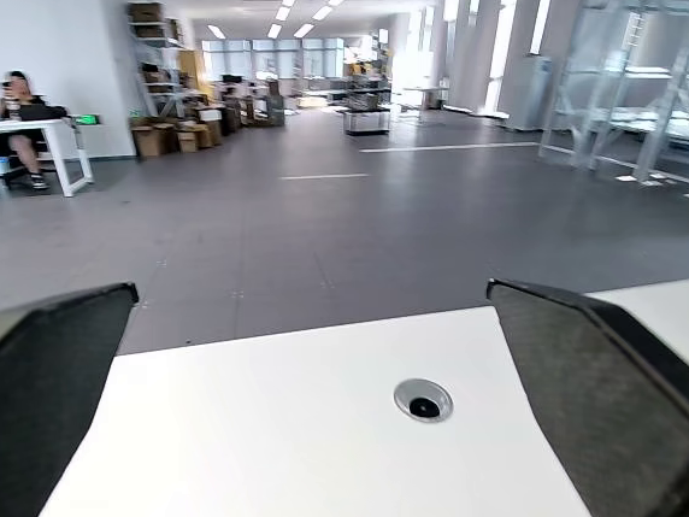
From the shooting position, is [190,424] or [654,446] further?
[190,424]

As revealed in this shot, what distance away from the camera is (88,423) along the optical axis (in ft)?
0.245

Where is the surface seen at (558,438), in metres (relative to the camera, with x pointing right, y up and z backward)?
(0.040, -0.034, -0.067)

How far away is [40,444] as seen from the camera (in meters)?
0.058

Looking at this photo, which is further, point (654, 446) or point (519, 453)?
point (519, 453)

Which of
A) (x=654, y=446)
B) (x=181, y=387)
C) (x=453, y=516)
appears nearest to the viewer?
(x=654, y=446)

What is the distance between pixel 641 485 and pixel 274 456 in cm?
34.4

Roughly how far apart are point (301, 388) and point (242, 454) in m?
0.100

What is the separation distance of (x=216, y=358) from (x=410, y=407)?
0.258 m

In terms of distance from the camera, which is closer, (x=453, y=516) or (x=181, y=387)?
(x=453, y=516)

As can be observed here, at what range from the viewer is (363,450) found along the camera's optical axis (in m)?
0.338

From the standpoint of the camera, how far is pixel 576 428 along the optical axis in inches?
2.45

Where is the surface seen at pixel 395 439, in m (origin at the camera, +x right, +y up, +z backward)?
(0.051, -0.179, -0.349)

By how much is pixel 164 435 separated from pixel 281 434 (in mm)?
121

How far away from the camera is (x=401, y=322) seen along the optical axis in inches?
21.20

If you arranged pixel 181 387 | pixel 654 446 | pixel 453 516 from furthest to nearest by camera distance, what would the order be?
pixel 181 387 → pixel 453 516 → pixel 654 446

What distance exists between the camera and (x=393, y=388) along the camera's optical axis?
0.413 metres

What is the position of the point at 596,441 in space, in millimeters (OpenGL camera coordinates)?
(41, -30, -57)

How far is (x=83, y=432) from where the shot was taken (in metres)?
0.073

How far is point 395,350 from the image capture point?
480mm

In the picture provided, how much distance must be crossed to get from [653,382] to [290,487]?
32.7 cm

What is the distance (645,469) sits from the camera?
0.158ft

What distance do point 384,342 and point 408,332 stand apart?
0.045 m
